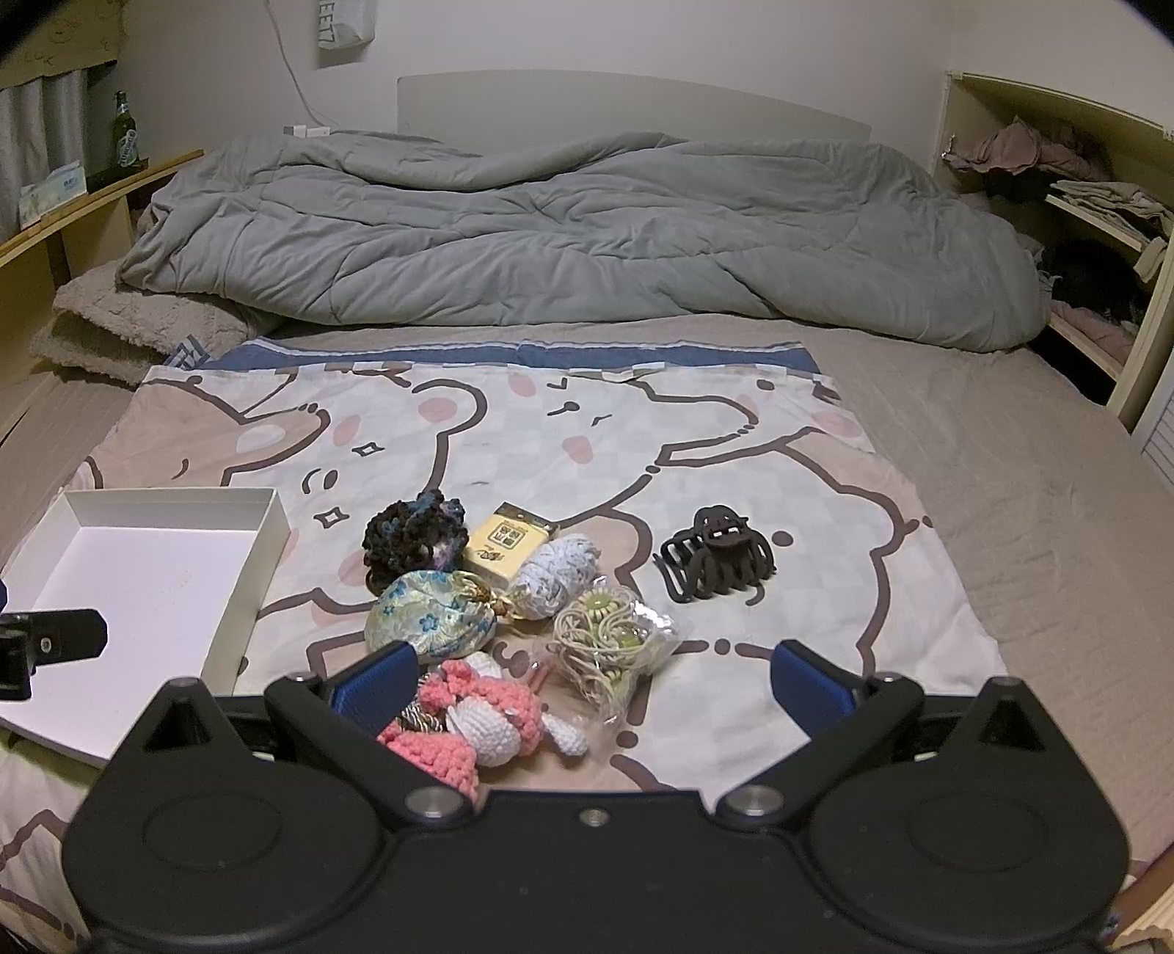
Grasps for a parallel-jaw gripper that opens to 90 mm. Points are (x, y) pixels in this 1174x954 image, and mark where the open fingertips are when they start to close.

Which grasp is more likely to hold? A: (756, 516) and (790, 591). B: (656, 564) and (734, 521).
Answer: B

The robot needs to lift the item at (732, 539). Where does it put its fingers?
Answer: [[673, 526], [709, 602]]

